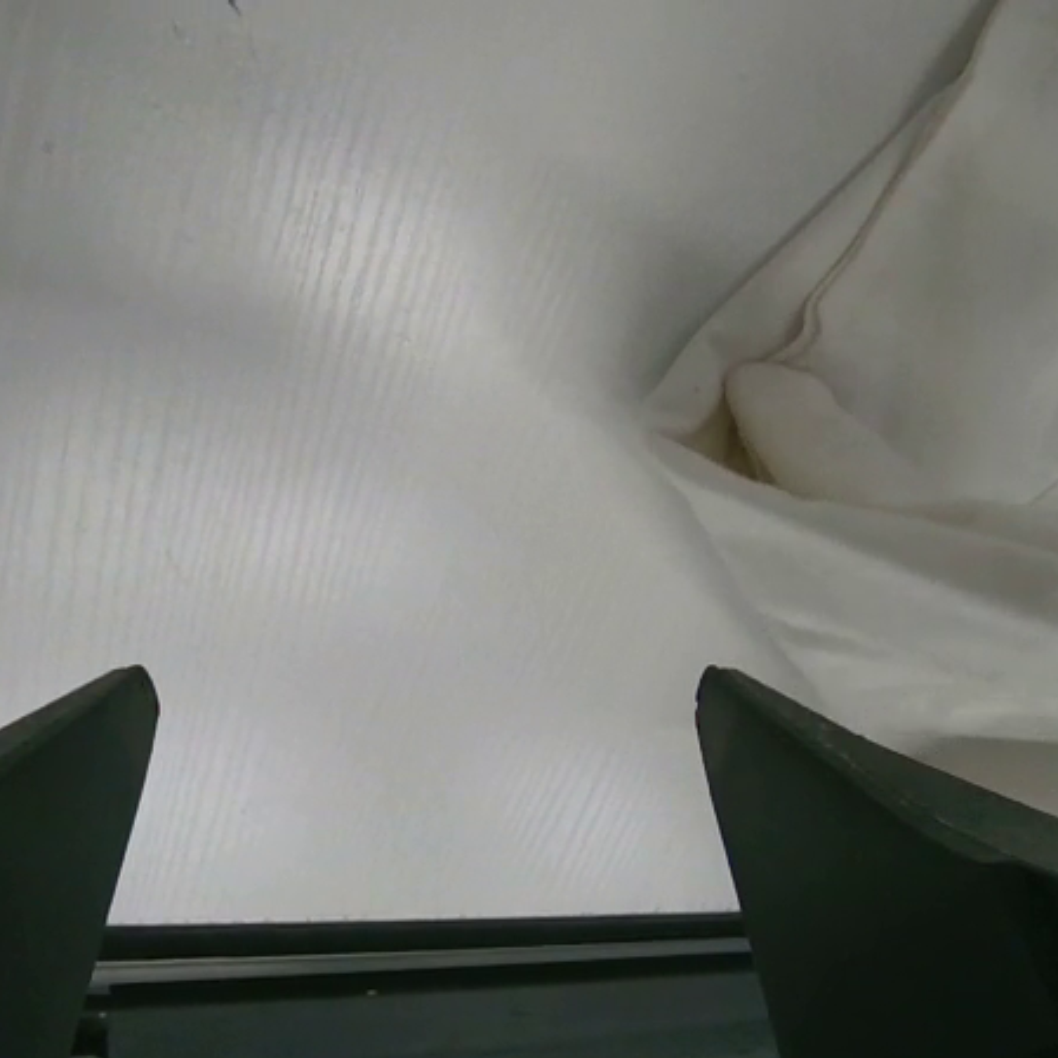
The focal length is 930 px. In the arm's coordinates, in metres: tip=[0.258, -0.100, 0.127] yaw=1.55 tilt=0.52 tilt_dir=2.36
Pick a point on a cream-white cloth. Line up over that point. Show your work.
Cream-white cloth: at (941, 375)
Spot straight below the gripper: (267, 446)
Offset right in the image ≈ 0.227 m
Offset up in the image ≈ -0.005 m, after correcting for the viewing angle (in raw pixels, the point is above the landing spot)
Image right, in the arm's axes = (cos(yaw), sin(yaw)) = (cos(1.55), sin(1.55)) = (0.021, 1.000)
Image up, in the arm's axes = (-sin(yaw), cos(yaw)) = (-1.000, 0.021)
Move = offset right * image right + offset up * image up = 0.227 * (0.021, 1.000) + (-0.005) * (-1.000, 0.021) = (0.010, 0.227) m
Target = tip + move = (0.258, -0.100) + (0.010, 0.227) = (0.268, 0.127) m
Distance to move = sqrt(0.010^2 + 0.227^2) = 0.227 m
Lined up before moving (within 0.02 m)? 0.227 >= 0.02, so no
